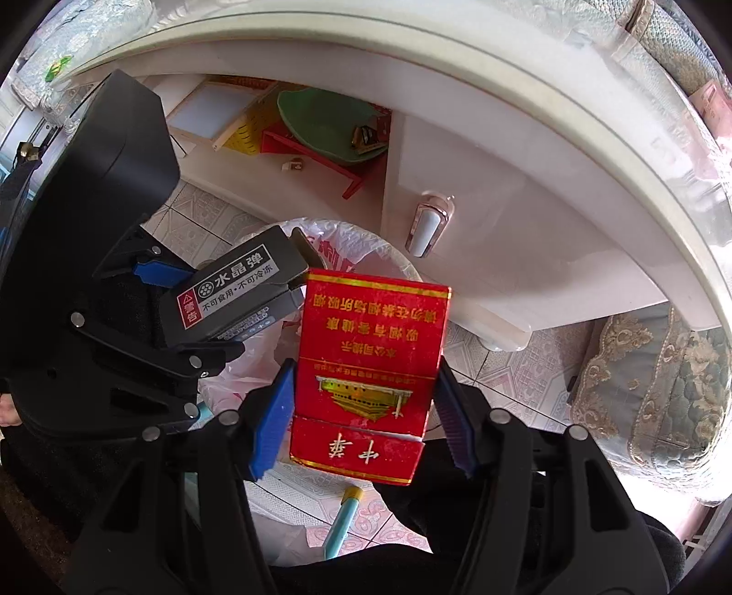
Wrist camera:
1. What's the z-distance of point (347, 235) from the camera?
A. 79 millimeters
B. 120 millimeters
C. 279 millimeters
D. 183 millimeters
C
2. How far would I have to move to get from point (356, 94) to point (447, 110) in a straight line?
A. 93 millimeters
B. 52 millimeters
B
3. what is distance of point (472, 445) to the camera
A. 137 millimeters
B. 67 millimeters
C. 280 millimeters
B
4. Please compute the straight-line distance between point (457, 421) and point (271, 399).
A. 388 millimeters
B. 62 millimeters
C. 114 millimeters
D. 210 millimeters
B
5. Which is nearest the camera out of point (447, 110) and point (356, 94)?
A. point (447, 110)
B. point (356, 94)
A
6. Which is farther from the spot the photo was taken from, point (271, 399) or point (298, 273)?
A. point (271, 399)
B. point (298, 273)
B
